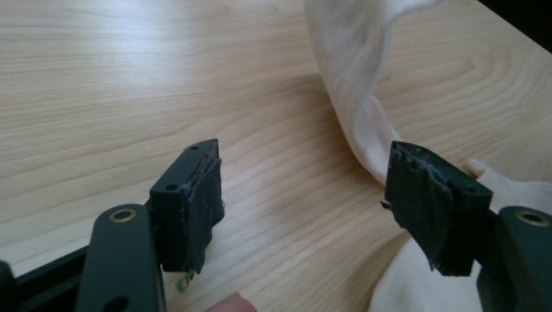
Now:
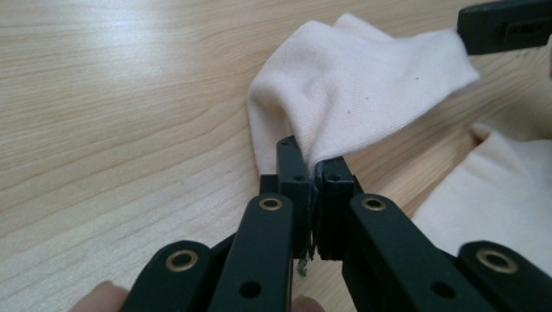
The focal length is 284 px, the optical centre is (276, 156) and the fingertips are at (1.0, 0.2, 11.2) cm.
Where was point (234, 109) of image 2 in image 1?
[220, 126]
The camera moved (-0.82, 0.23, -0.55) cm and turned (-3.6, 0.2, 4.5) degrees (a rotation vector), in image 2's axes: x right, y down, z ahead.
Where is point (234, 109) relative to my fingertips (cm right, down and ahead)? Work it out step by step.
Same point in image 1: (220, 126)
Lens distortion: small
With the camera's turn undone = (220, 126) rotated by (3.6, -0.2, -4.5) degrees = (216, 112)
Shift in x = 216 - 234 = -18 px
Pixels from centre = 216 - 276 = -60 px
Depth = (focal length * move right - pixels from centre * move ahead) / shift = (284 * (-0.82) - (-60) * (-0.55)) / (-18) = (-232.88 - 33) / (-18) = -265.88 / (-18) = 14.8 cm
Right of the camera = (x - centre x) * depth / focal length = (234 - 276) * 14.8 / 284 = -2.2 cm
Down from the camera = (y - centre y) * depth / focal length = (109 - 156) * 14.8 / 284 = -2.4 cm
From the fingertips = (right, down, depth) - fingertips = (-2.2, -2.4, 14.8) - (1.0, 0.2, 11.2) = (-3.2, -2.6, 3.6) cm
Between the fingers? no
